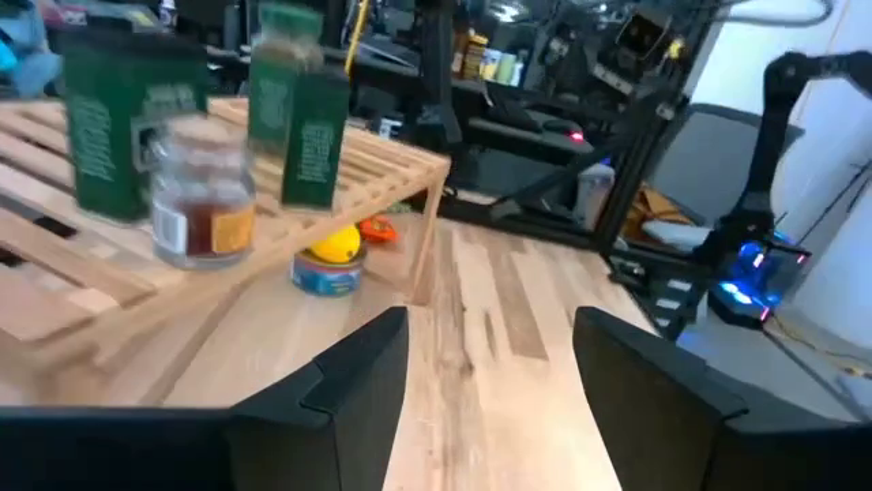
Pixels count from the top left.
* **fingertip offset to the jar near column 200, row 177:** left by 0.110 meters / up by 0.022 meters / forward by 0.085 meters
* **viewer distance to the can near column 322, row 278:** 0.481 meters
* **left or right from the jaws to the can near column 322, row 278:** left
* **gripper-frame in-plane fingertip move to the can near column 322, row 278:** left by 0.139 meters / down by 0.138 meters
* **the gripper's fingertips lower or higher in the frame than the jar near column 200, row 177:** lower
